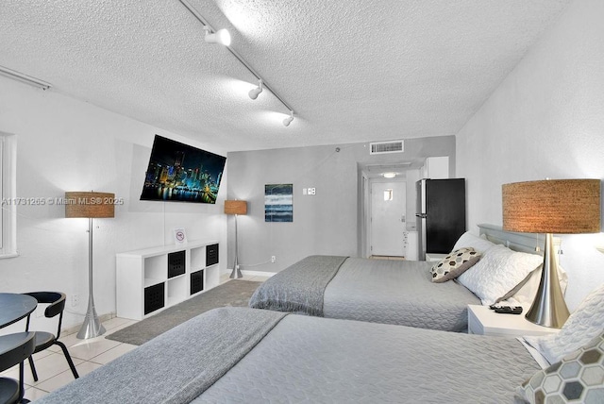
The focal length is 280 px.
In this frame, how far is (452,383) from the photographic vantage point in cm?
106

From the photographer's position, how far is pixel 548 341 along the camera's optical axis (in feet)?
3.94

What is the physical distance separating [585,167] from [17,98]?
4.40 m

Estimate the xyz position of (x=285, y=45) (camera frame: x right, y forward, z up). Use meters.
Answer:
(-0.12, 2.07, 1.15)

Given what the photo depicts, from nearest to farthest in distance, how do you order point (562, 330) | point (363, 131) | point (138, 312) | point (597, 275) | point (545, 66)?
point (562, 330)
point (597, 275)
point (545, 66)
point (138, 312)
point (363, 131)

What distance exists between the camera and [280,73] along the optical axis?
2486 millimetres

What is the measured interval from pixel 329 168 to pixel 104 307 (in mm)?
3897

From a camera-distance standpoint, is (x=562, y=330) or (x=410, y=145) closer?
(x=562, y=330)

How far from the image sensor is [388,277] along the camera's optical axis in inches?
106

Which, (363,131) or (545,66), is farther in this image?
(363,131)

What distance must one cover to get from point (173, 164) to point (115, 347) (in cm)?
235

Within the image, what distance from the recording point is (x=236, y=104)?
3205mm

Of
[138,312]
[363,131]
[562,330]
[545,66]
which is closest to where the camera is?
[562,330]

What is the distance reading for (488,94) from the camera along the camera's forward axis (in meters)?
2.92

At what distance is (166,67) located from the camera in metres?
2.37

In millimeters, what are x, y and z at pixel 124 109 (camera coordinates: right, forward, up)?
(-2133, 3365, 1114)

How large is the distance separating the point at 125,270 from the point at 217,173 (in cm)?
217

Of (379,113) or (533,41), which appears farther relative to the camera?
(379,113)

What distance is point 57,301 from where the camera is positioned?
2025mm

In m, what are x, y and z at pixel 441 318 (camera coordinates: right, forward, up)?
(0.98, 1.97, -0.82)

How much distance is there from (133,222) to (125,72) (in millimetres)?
2076

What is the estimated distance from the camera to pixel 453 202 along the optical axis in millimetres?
3924

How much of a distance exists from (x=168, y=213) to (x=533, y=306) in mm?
4384
